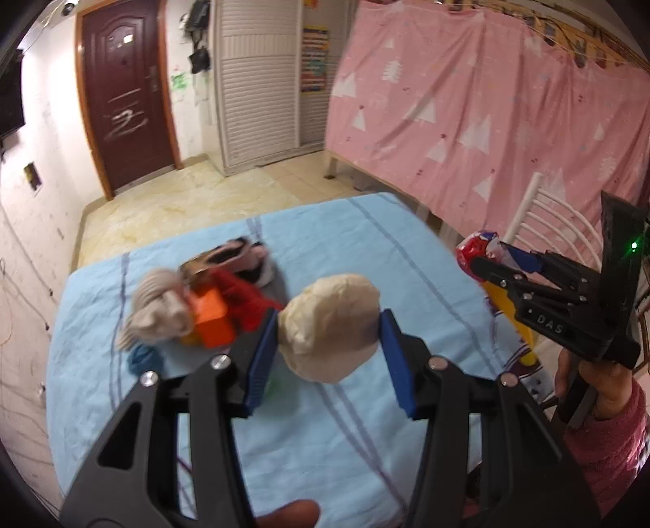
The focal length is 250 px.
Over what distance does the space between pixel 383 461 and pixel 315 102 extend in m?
2.59

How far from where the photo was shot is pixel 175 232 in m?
1.45

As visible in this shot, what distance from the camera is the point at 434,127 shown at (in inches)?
47.32

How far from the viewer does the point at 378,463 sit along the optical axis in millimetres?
143

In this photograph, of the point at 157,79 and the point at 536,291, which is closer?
the point at 536,291

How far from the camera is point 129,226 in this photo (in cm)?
147.1

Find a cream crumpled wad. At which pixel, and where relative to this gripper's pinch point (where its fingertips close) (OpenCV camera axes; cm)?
(330, 325), offset (0.1, -0.5, -2.6)

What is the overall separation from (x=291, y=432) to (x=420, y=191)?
4.748 feet

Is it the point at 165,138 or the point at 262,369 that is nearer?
the point at 262,369

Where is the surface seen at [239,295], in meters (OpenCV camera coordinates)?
(-0.065, 0.029, 0.173)

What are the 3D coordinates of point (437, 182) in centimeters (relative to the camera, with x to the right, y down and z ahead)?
(61.8, -42.0, 129.0)

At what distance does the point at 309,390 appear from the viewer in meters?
0.19

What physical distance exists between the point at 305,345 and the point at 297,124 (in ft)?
7.91

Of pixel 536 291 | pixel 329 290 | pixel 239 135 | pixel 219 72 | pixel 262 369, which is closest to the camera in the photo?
pixel 262 369

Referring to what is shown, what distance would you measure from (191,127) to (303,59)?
1260mm

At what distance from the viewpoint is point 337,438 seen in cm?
15.9

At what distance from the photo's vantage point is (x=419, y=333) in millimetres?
237

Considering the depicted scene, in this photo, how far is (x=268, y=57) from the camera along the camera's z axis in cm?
150.8
